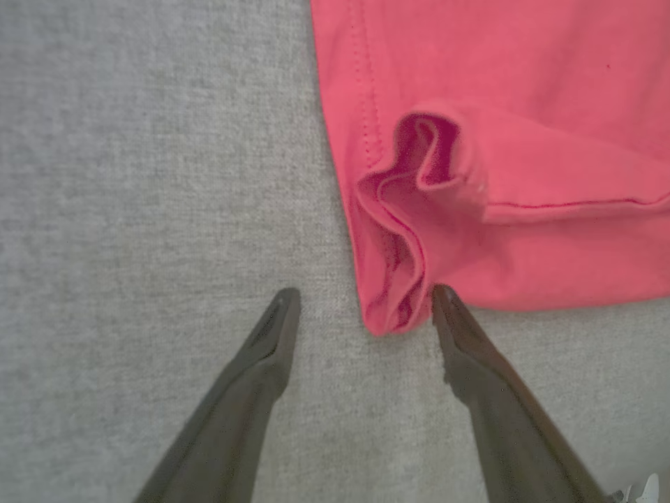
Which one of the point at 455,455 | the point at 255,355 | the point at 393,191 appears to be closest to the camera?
the point at 255,355

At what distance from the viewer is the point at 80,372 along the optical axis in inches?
3.51

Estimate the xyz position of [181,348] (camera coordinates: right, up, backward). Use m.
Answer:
(-0.042, -0.026, -0.095)

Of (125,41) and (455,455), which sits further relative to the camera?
(455,455)

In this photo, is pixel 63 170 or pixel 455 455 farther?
pixel 455 455

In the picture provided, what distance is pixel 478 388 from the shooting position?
71 millimetres

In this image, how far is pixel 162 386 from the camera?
0.094 metres

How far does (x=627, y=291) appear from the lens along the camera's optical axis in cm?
12.6

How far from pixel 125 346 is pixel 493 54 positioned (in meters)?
0.147

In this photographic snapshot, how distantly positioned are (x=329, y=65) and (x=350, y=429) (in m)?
0.114

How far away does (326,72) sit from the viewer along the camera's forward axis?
10.2 cm

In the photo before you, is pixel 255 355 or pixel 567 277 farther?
pixel 567 277

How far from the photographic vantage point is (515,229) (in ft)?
0.346

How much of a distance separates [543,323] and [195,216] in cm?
13.1

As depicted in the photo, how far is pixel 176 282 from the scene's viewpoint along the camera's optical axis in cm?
9.4

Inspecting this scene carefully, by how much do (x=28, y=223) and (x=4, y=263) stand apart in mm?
11

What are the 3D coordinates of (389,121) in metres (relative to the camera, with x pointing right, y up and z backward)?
(0.017, 0.040, -0.106)

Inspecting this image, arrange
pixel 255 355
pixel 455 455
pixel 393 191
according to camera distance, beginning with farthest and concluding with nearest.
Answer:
pixel 455 455 → pixel 393 191 → pixel 255 355

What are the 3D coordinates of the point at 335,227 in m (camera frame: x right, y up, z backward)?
(0.000, 0.007, -0.105)

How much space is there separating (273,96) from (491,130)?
0.065 metres

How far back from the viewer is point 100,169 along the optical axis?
0.294 ft

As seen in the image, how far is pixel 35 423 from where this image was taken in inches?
3.42

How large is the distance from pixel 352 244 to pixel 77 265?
70 millimetres
